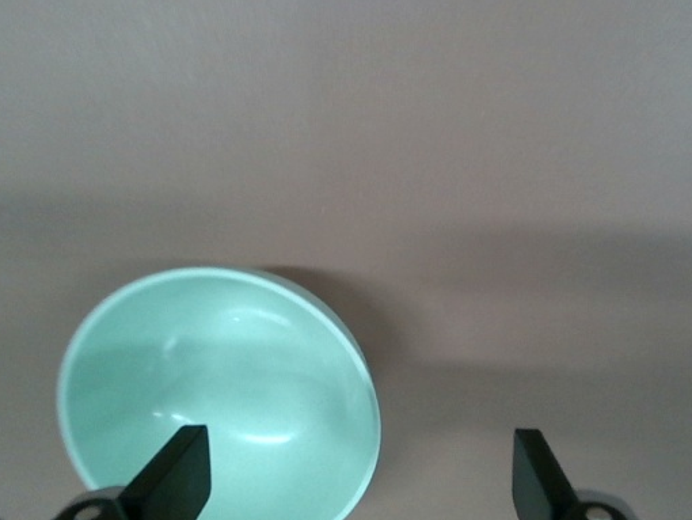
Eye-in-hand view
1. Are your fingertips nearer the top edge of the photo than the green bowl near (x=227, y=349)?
No.
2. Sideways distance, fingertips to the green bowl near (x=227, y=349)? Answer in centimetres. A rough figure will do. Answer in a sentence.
In the left-right direction, the green bowl near (x=227, y=349) is displaced from the claw by 8 centimetres to the left.
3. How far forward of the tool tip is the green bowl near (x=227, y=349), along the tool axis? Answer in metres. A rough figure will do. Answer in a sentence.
The along-axis distance from the fingertips to the green bowl near (x=227, y=349) works out to 0.10 metres.
